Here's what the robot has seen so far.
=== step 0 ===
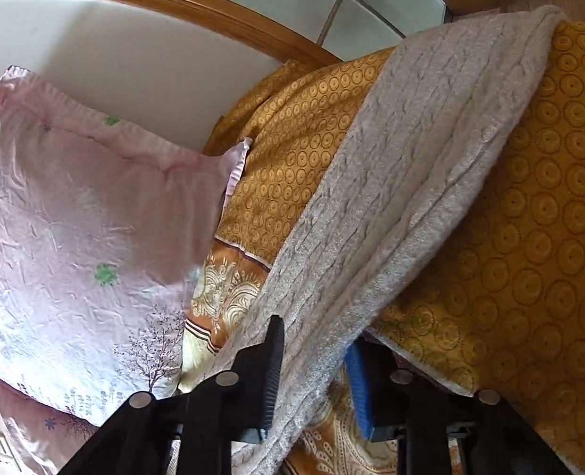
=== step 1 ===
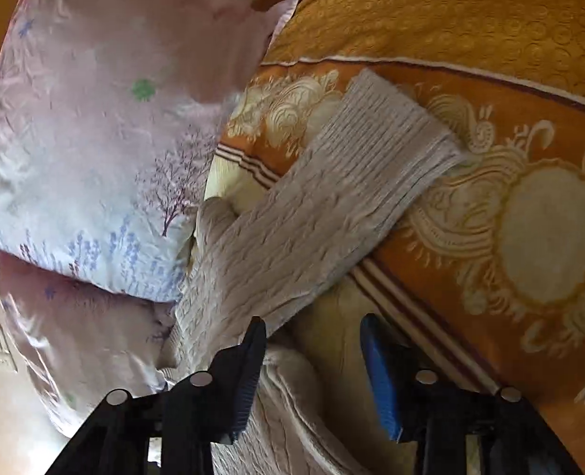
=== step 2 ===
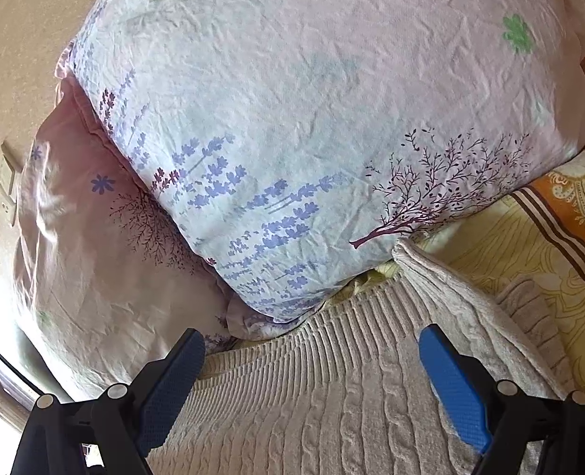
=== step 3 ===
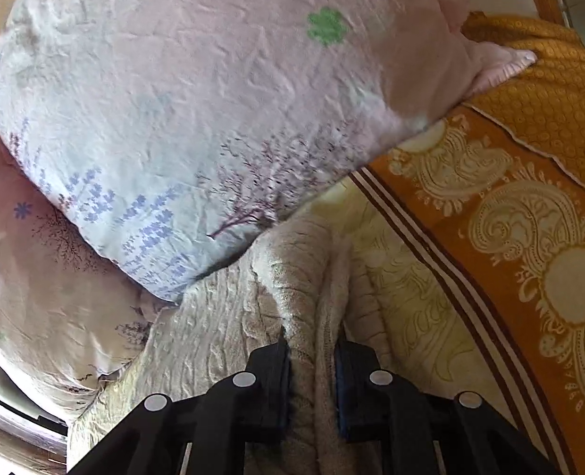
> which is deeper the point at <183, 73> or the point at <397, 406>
The point at <183, 73>.
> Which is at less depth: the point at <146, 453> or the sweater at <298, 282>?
The point at <146, 453>.
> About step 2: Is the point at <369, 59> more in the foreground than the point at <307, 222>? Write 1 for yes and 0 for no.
1
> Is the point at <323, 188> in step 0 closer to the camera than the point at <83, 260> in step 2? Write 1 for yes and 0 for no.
1
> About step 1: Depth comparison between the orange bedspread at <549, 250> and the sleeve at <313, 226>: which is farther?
The sleeve.
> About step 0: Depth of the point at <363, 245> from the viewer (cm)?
12.0 cm.
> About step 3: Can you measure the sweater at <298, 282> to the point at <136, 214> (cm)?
16.1 cm.
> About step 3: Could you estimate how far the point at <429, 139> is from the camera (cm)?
18.0 cm.
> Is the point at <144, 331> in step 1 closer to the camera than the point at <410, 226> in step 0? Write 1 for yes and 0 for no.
0
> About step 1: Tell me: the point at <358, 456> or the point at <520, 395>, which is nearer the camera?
The point at <520, 395>.
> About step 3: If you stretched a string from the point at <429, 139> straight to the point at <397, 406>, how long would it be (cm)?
17.7 cm.
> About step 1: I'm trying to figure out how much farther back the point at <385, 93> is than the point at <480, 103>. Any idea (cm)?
4.0 cm.
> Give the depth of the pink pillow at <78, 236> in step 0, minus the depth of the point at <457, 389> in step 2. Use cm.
15.7 cm.
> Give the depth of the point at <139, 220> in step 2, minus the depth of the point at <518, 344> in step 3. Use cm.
17.4 cm.
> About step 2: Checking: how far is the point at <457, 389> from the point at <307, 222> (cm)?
14.0 cm.
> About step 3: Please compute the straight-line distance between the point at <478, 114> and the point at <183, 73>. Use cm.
19.9 cm.
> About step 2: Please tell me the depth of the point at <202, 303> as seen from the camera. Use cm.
28.9 cm.
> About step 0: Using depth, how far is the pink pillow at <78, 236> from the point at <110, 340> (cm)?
11.9 cm.
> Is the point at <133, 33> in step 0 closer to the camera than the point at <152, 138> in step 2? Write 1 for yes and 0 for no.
0
